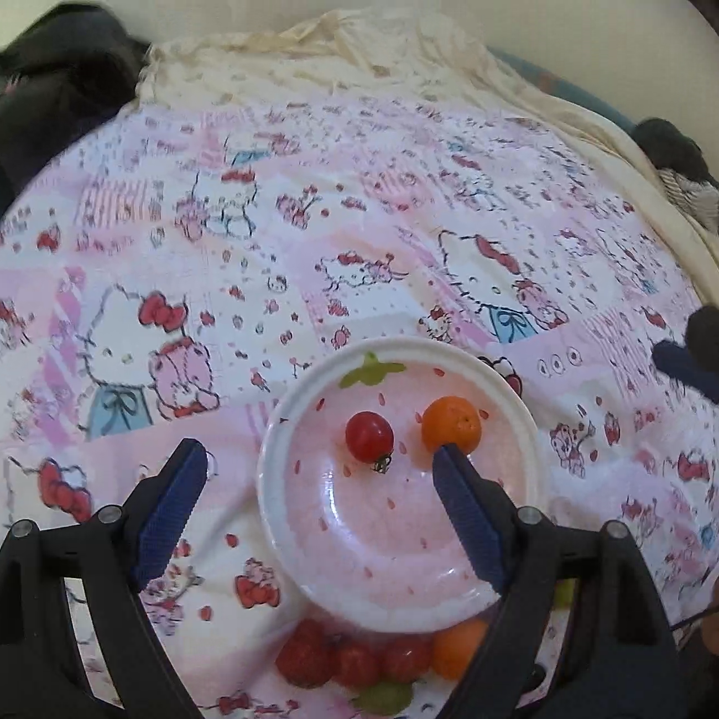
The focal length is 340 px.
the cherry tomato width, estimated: 30 mm
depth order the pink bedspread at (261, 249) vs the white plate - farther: The pink bedspread
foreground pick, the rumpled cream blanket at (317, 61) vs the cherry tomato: The cherry tomato
